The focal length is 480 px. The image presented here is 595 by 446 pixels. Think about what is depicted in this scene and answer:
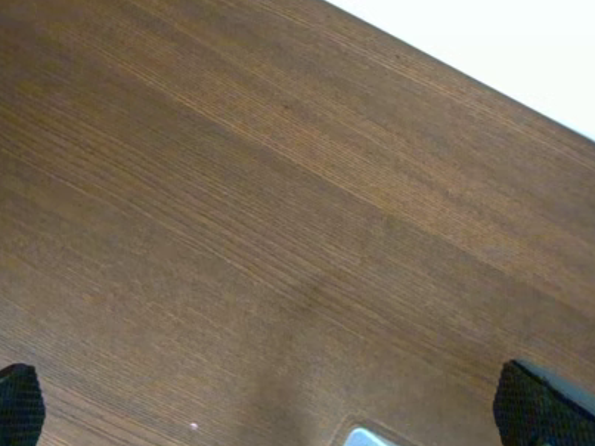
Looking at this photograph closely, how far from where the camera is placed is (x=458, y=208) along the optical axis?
1.417ft

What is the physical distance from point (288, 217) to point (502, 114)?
22.3cm

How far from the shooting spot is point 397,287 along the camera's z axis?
0.415 meters

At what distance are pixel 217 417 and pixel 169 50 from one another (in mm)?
314

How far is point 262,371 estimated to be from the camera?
1.281ft

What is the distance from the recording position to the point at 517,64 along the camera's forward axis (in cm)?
41.5

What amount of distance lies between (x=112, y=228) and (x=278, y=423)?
20.9 cm

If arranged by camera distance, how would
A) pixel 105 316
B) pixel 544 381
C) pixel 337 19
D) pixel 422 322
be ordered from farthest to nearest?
pixel 337 19 > pixel 422 322 > pixel 105 316 > pixel 544 381

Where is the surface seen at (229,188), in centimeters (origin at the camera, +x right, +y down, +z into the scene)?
(-5.8, -3.0, 40.7)

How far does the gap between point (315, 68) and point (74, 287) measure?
279 millimetres

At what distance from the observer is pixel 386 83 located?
43.8cm

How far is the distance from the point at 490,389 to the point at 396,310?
0.341 feet

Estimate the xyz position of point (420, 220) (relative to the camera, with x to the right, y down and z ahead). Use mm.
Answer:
(106, -2, 426)

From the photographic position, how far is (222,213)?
15.86 inches

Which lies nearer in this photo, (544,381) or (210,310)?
(544,381)

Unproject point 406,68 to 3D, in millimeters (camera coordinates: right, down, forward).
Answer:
(99, -141, 443)

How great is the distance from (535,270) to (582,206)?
0.078 meters

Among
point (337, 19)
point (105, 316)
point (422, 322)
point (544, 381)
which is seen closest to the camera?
point (544, 381)

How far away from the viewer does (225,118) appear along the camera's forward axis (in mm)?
414

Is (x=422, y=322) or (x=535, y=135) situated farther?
(x=535, y=135)

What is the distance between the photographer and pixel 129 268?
38.8 centimetres

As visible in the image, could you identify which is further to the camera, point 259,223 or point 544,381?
point 259,223

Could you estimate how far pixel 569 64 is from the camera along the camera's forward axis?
0.389 meters
